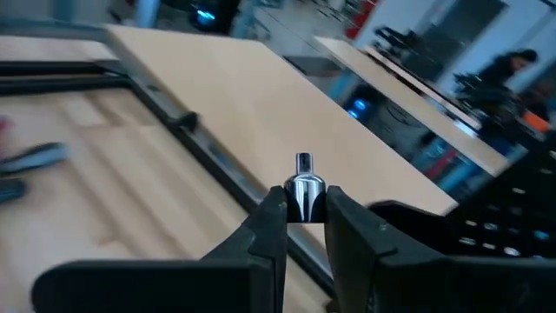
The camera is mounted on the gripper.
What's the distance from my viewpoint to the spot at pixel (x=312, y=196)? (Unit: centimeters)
Looks like 10.3 cm.
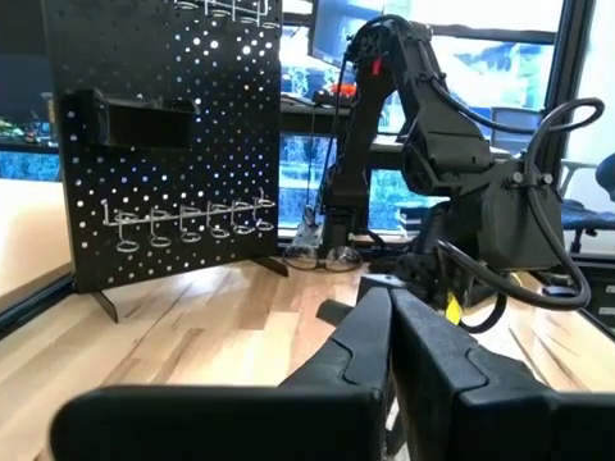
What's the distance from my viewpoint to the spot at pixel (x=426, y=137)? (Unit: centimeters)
Looks like 35.6 cm.
